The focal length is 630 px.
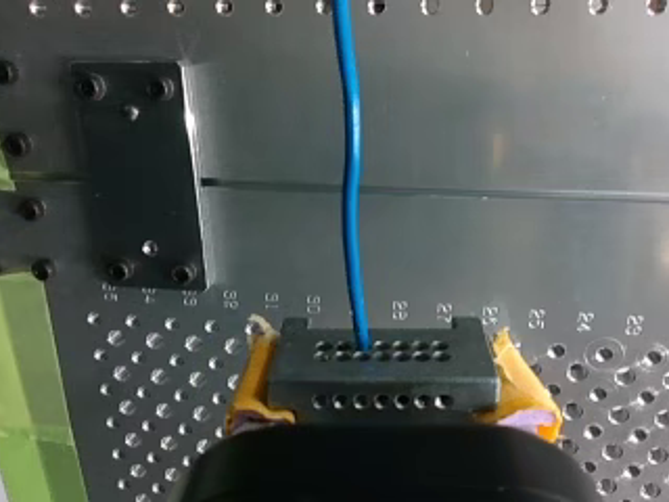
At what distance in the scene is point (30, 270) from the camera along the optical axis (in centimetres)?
31.4

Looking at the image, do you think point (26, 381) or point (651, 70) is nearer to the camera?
point (651, 70)

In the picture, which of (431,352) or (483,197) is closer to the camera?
(431,352)

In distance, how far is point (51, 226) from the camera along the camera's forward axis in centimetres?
30.3

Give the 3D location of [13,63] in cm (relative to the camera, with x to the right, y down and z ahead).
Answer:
(-13.5, -7.9, 27.8)

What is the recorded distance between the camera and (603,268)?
0.839ft

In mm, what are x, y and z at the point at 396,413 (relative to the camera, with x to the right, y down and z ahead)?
(11, 28, 108)

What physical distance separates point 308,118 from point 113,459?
21.7cm

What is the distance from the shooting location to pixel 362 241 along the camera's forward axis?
0.27m

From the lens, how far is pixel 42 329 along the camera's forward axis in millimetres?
325

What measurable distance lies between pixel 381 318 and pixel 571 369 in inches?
3.47

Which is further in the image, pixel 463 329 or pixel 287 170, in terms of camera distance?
pixel 287 170

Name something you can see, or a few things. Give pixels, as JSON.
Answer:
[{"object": "blue cable", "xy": [350, 189]}]

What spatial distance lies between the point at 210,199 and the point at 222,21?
74 millimetres

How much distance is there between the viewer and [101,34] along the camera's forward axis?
266mm

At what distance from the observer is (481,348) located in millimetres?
114

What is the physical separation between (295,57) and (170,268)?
0.11m

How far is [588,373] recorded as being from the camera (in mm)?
273
